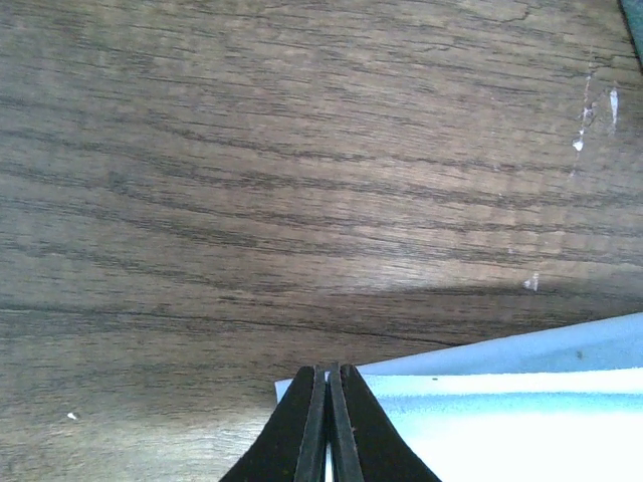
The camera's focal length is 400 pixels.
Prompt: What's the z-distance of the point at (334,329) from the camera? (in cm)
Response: Looks like 11.9cm.

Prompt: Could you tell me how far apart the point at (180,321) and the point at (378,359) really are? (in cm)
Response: That's roughly 6.0cm.

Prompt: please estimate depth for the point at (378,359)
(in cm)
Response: Estimated at 12.2cm.

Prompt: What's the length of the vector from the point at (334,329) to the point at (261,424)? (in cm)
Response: The distance is about 3.6cm.

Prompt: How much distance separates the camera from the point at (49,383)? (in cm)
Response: I'd say 10.7cm.

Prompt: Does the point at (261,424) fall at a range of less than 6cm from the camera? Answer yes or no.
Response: No

